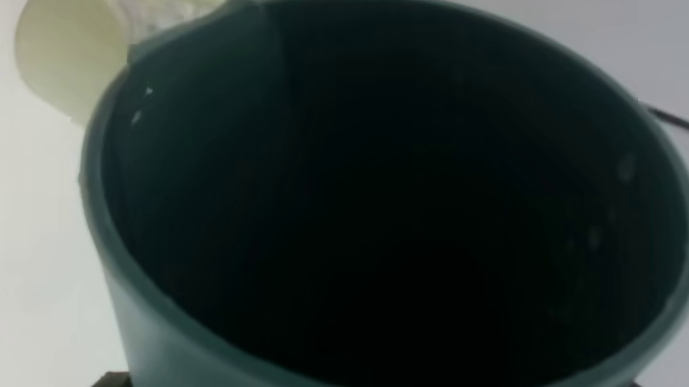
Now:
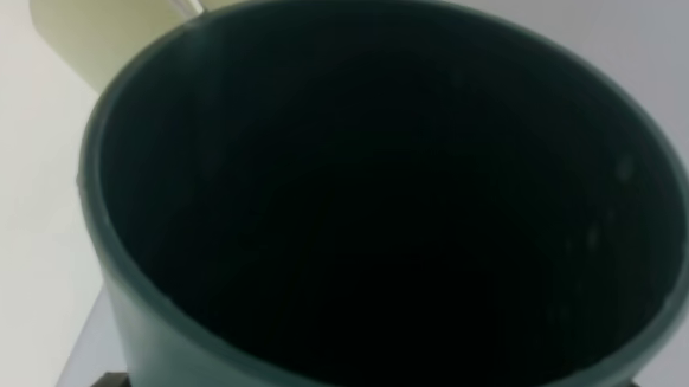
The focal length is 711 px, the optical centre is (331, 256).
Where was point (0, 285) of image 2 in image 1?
[58, 339]
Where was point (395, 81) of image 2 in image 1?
[320, 70]
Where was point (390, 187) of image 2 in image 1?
[351, 174]
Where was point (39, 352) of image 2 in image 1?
out of view
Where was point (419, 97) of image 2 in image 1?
[348, 80]
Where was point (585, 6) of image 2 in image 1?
out of view
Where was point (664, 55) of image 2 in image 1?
out of view
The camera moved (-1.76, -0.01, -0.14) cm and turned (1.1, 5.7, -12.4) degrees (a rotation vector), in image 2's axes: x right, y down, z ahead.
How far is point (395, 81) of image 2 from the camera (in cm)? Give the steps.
In image 1: (320, 70)
Lens distortion: small
With the camera's turn undone = (320, 70) rotated by (-1.1, -5.7, 12.4) degrees = (289, 78)
Shift in x = 289 - 395 = -106 px
Pixels from centre = 289 - 331 = -42 px
Depth = (focal length * move right - pixels from centre * move ahead) / shift = (711 * (-1.76) - (-42) * (-0.14)) / (-106) = (-1251.36 - 5.88) / (-106) = -1257.24 / (-106) = 11.9 cm
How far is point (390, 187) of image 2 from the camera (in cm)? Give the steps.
In image 1: (351, 174)
Lens distortion: small
With the camera's turn undone = (351, 174) rotated by (-1.1, -5.7, 12.4) degrees = (296, 186)
Shift in x = 296 - 390 = -94 px
Pixels from centre = 296 - 331 = -35 px
Depth = (focal length * move right - pixels from centre * move ahead) / shift = (711 * (-1.76) - (-35) * (-0.14)) / (-94) = (-1251.36 - 4.9) / (-94) = -1256.26 / (-94) = 13.4 cm
